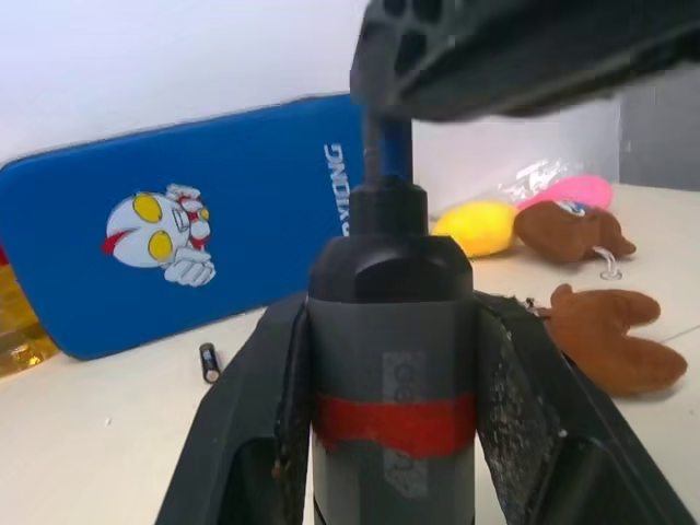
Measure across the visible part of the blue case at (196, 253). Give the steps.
Physical span ≈ 18.8 cm
Edges: (169, 128), (211, 321)
Span in the image = √((211 − 169)² + (321 − 128)²) = 198 px
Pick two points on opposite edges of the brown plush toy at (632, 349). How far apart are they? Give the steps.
Physical span ≈ 8.5 cm
Edges: (567, 284), (669, 386)
Span in the image = √((669 − 567)² + (386 − 284)²) = 144 px
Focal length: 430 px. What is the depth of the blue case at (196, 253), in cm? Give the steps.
Distance from the camera = focal length × physical span / span in the image = 430 × 18.8 / 198 = 40.8 cm
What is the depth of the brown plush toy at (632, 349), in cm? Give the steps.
Distance from the camera = focal length × physical span / span in the image = 430 × 8.5 / 144 = 25.4 cm
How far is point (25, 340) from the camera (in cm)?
41.0
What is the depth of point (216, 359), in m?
0.353
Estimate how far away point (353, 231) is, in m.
0.091
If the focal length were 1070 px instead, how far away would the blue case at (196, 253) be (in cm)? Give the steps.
Distance from the camera = focal length × physical span / span in the image = 1070 × 18.8 / 198 = 101.6 cm
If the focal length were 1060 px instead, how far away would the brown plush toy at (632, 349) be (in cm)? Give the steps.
Distance from the camera = focal length × physical span / span in the image = 1060 × 8.5 / 144 = 62.6 cm
